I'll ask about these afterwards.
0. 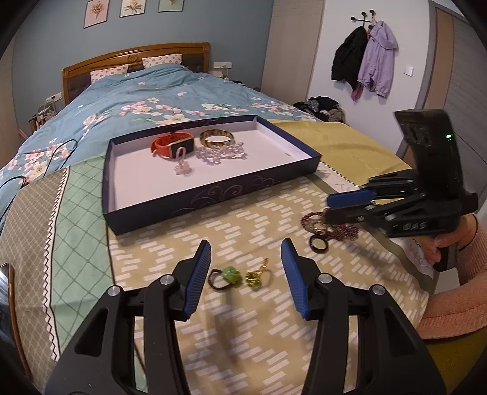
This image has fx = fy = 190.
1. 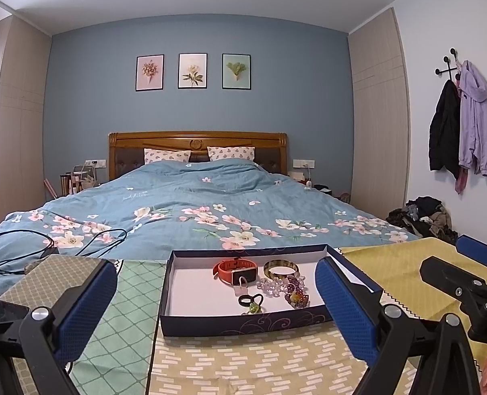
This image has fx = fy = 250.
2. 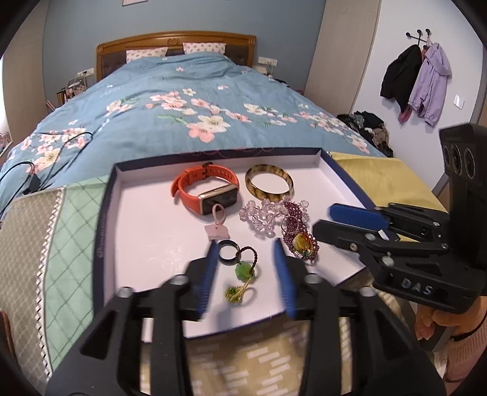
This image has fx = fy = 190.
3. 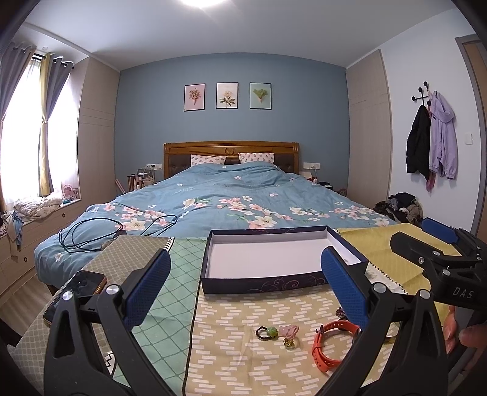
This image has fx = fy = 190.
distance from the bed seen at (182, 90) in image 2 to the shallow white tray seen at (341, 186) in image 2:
74.2 centimetres.
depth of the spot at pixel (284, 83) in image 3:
226.3 centimetres.
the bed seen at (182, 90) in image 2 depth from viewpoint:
68.5 centimetres.
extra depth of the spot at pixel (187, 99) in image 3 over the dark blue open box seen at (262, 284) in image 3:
200.1 centimetres.
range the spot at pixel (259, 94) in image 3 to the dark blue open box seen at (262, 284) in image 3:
254.2 centimetres.
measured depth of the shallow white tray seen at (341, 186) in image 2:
24.9 centimetres.
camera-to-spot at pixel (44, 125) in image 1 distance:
209.0 centimetres.
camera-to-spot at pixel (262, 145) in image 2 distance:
45.2 centimetres.
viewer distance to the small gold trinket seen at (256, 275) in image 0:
14.8 centimetres.
